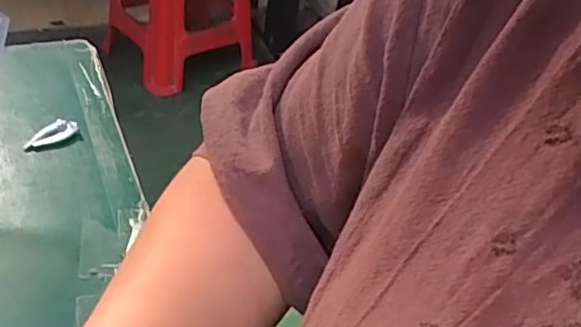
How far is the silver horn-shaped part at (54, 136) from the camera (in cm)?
47.4
